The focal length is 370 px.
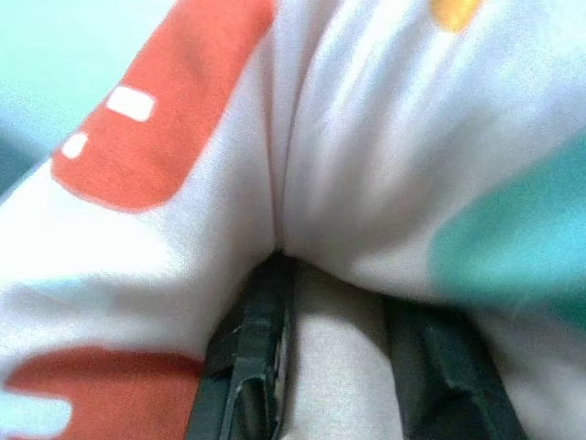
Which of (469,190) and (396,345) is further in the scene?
(396,345)

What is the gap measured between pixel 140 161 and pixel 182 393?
0.141 ft

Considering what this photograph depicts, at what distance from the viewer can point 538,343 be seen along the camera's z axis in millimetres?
61

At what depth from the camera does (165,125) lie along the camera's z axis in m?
0.07

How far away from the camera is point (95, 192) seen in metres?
0.06

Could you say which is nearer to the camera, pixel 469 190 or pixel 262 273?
pixel 469 190

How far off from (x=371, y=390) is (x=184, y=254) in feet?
0.15

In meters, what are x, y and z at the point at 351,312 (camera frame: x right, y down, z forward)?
(0.013, 0.021, 0.083)

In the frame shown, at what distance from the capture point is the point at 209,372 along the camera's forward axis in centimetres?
6.4

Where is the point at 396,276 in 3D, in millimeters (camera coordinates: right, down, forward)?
(19, 11, 69)

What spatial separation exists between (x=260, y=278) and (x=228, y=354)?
19 millimetres

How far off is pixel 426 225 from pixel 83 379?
6.3 cm

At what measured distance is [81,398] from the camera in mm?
61

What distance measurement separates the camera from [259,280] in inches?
3.16

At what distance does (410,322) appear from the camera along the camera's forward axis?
7.1cm

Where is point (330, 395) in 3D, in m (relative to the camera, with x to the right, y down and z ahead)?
(0.007, 0.036, 0.075)

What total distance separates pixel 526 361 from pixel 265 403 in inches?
1.75

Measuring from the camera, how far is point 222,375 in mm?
63

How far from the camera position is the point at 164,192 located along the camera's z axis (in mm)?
63
